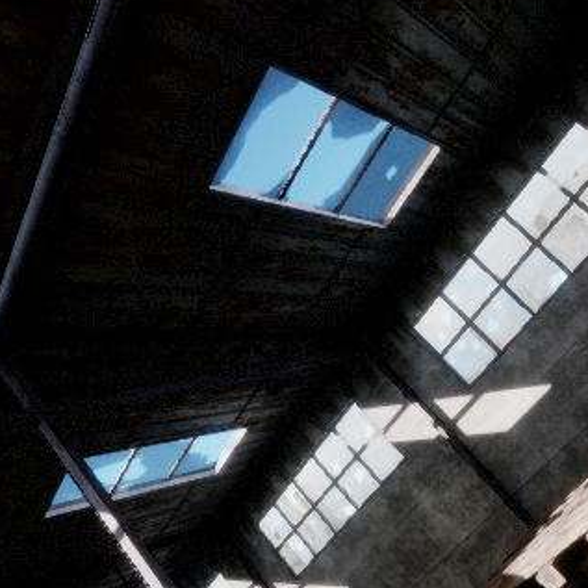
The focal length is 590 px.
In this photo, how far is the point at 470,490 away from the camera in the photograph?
12.7 meters

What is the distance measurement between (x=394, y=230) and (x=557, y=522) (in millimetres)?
7542

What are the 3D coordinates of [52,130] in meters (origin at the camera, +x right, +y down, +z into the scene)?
(-2.53, -1.70, 7.42)

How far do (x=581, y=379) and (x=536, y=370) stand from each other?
3.07ft

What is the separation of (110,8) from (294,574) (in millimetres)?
14555

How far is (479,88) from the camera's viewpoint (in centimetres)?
1086

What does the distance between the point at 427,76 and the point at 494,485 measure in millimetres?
8210

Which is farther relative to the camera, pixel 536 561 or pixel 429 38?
pixel 429 38

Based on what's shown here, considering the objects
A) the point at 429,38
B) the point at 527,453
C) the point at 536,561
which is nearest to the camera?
the point at 536,561

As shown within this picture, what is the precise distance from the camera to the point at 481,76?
10.7 meters

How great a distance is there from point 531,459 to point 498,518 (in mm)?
1684

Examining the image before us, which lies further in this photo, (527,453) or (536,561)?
(527,453)

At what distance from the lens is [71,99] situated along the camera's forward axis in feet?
23.7

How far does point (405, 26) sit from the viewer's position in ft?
29.7

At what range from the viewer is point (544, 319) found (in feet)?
38.1

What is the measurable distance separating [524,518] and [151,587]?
8.23 m

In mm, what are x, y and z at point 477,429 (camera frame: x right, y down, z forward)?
(4138, 3038, 12590)

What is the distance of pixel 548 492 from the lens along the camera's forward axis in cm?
1156

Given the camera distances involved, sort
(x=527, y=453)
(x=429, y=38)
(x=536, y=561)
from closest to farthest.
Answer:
(x=536, y=561), (x=429, y=38), (x=527, y=453)

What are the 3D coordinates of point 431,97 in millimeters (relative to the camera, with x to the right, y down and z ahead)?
(2380, -3243, 10344)

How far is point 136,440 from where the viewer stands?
12571mm

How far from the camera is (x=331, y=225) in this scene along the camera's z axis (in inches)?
442
